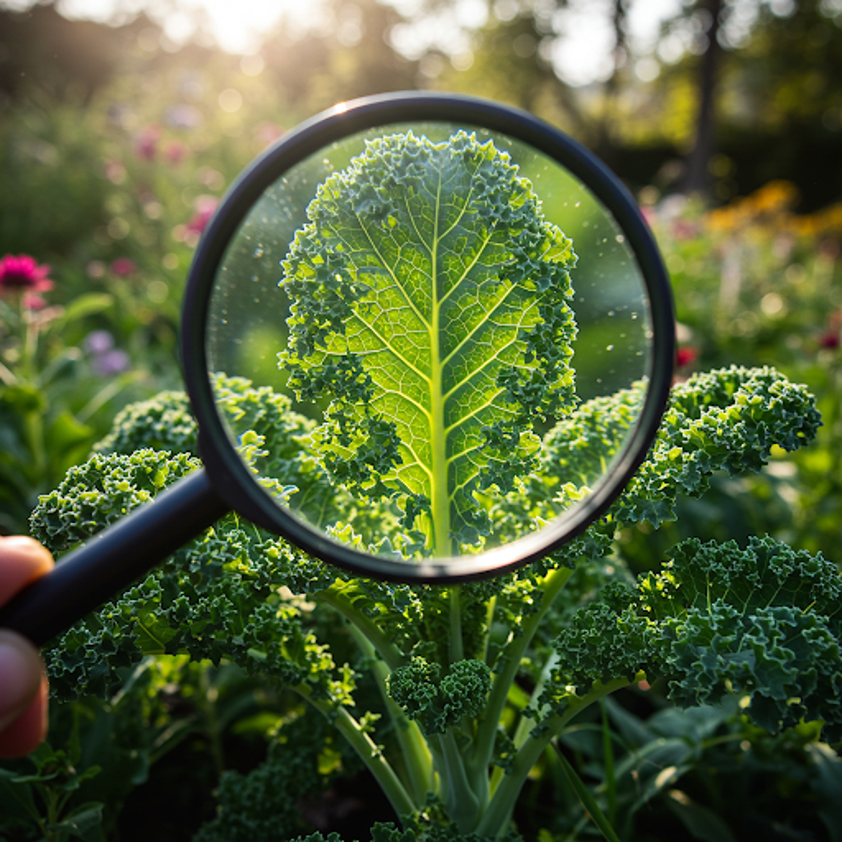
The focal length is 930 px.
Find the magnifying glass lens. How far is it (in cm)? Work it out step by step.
Pixel: (430, 342)
Endpoints: (209, 313), (650, 369)
Apparent size = √((650 − 209)² + (369 − 313)²) = 445 px
True size ≈ 10.9 cm
Depth = focal length × true size / apparent size = 930 × 10.9 / 445 = 22.8 cm
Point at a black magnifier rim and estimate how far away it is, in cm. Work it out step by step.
Pixel: (334, 132)
Endpoints: (339, 566), (492, 102)
Apparent size = √((492 − 339)² + (566 − 102)²) = 489 px
True size ≈ 10.1 cm
Depth = focal length × true size / apparent size = 930 × 10.1 / 489 = 19.2 cm
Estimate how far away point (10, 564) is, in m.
0.180
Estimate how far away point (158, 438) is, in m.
0.282
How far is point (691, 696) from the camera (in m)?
0.218
